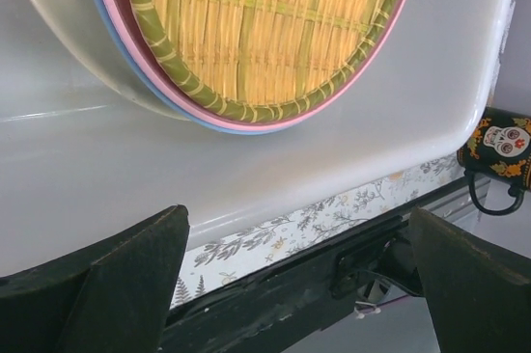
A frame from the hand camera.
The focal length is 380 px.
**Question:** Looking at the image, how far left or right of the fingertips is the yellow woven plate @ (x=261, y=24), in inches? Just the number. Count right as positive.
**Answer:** -0.8

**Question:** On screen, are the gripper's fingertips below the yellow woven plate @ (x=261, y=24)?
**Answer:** yes

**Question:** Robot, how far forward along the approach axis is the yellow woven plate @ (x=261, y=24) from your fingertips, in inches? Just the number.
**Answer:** 4.1

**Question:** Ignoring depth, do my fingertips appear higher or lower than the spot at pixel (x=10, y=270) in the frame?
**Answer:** higher

